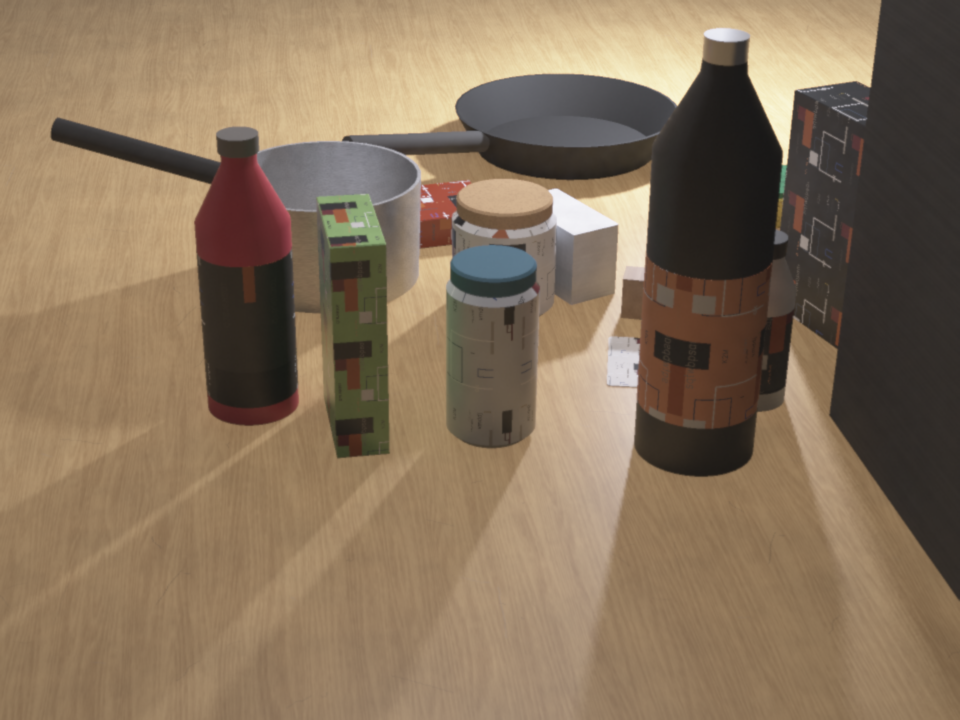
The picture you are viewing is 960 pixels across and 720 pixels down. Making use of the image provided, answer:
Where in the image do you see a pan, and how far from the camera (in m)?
(549, 122), 1.835 m

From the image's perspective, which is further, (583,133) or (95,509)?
(583,133)

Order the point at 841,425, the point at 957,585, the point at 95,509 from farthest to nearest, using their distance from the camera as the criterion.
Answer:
the point at 841,425 > the point at 95,509 > the point at 957,585

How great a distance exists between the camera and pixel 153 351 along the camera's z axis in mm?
1341

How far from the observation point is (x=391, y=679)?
971mm

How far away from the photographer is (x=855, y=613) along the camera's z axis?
1.034 m

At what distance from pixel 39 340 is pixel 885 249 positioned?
0.684 m

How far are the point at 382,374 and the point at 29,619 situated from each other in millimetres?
299

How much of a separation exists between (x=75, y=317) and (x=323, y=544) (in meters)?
0.415

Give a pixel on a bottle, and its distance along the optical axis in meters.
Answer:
[708, 269], 1.103 meters

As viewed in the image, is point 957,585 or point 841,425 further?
point 841,425

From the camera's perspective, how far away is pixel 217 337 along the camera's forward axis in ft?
3.961

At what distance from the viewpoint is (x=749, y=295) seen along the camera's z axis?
1.119 m

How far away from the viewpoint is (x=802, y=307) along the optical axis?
1.392m

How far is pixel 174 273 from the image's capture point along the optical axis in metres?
1.477

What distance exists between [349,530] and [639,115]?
2.777 feet

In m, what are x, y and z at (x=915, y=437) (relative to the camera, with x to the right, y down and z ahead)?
(0.291, 0.052, 1.099)

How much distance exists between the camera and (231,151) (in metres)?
1.156

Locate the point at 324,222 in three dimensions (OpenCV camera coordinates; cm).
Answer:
(-10.9, -9.7, 115.5)
